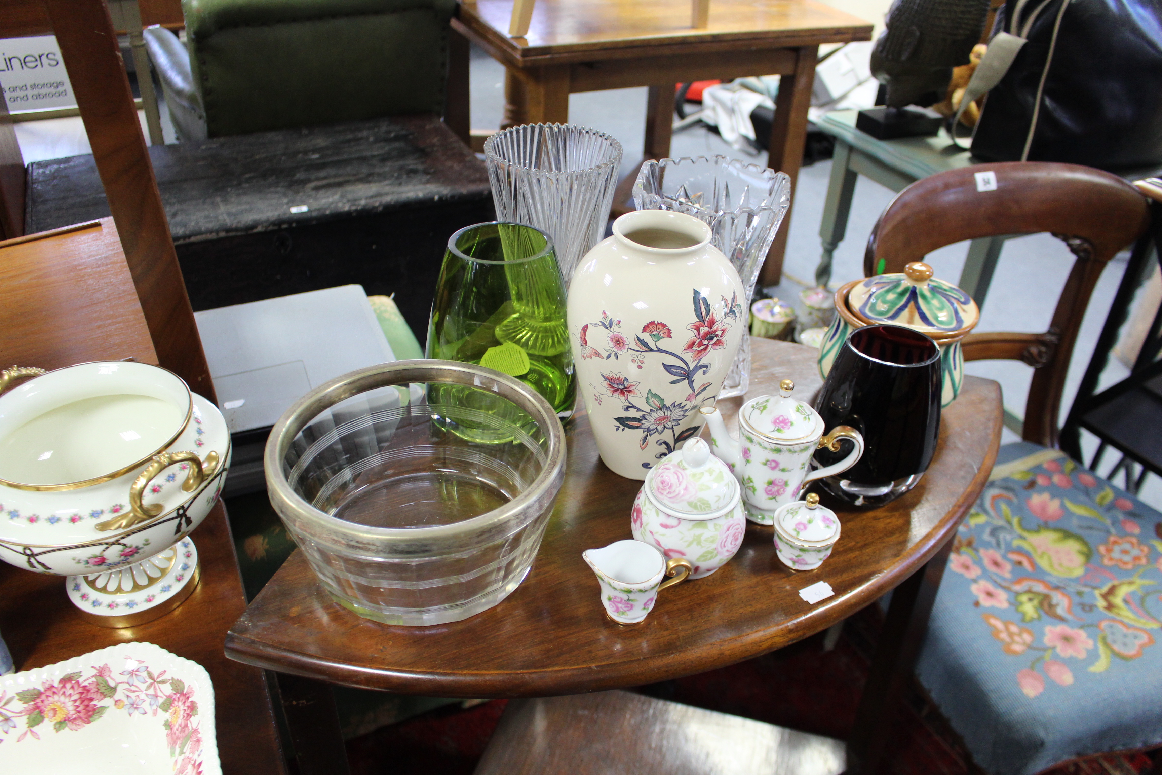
Compare the depth of the lidded ceramic jar with green pattern and the small lidded pot with roses at <692, 509>. Which is farther?

The lidded ceramic jar with green pattern

Judge whether the cream ceramic vase at <652, 334> lies more than 60 cm away from the camera. Reply YES or NO.

YES

Quick one: depth of the green glass vase at <506, 309>, in centimeters?

99.7 cm

What's the camera's distance to the point at <628, 306>, in centimeters?

87.7 cm

